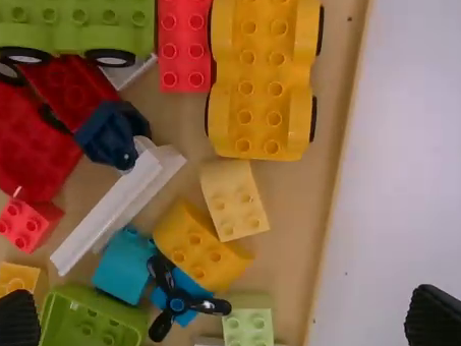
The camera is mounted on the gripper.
(1) I'm about to grab the pale yellow brick seen at column 233, row 200. How wide is it?
Options: 46 millimeters | 65 millimeters | 92 millimeters | 33 millimeters
Solution: 33 millimeters
(2) Looking at the yellow curved brick seen at column 198, row 248, how wide is it?
Options: 33 millimeters | 19 millimeters | 11 millimeters
Solution: 33 millimeters
(3) how far away is the yellow curved brick seen at column 198, row 248 from the camera in this shot
Options: 498 millimeters | 246 millimeters | 1008 millimeters | 122 millimeters
Solution: 246 millimeters
(4) If I'm looking through this camera, how far away is the wooden tray seen at column 304, row 213?
Options: 883 millimeters | 253 millimeters | 473 millimeters
Solution: 253 millimeters
(5) Guess the length of the yellow curved brick seen at column 198, row 248.
Options: 63 millimeters | 203 millimeters | 137 millimeters | 93 millimeters
Solution: 63 millimeters
(6) What would the pale yellow brick seen at column 233, row 200 measure tip to tip?
Options: 85 millimeters | 47 millimeters
Solution: 47 millimeters
